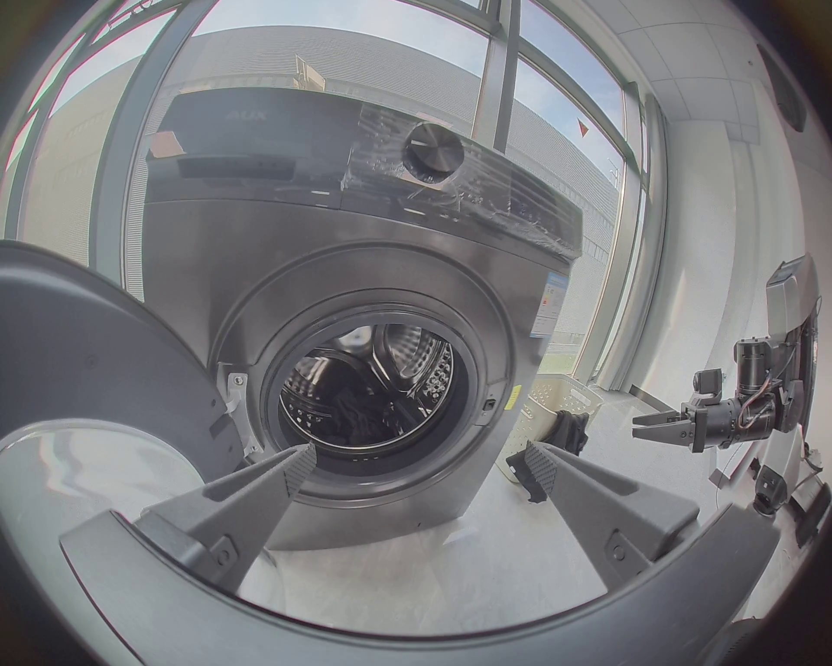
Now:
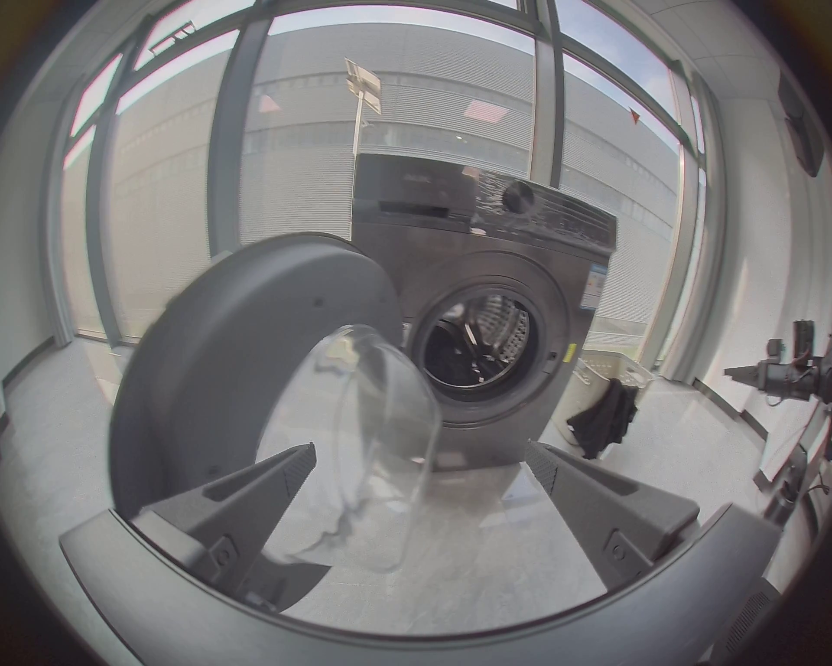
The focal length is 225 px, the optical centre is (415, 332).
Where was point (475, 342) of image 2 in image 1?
[387, 377]
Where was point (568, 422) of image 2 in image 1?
[510, 462]
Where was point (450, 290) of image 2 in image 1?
[313, 315]
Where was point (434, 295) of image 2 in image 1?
[279, 324]
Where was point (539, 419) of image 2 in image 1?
[474, 478]
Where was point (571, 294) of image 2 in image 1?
[518, 316]
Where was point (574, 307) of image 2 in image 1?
[522, 336]
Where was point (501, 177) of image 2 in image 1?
[406, 120]
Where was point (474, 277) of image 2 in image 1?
[351, 291]
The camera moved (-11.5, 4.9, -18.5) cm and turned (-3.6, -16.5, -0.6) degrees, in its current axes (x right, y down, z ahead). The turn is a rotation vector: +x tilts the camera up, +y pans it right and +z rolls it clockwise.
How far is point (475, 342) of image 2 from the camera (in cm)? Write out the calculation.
Same point in image 1: (387, 377)
Lens distortion: small
Without the rotation = (387, 377) rotated by (3.6, 16.5, 0.6) degrees = (452, 363)
Disparity in x = 452 − 475 = -23 px
Pixels from centre = 452 − 415 = 37 px
Depth = (focal length × move right − pixels from centre × move ahead) / disparity = (225 × (-11.5) − 37 × (-18.5)) / (-23) = (-2587.5 − (-684.5)) / (-23) = -1903 / (-23) = 82.7 cm
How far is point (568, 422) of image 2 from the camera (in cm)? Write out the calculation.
Same point in image 1: (510, 462)
Lens distortion: too large to triangulate
Depth ≈ 75.9 cm
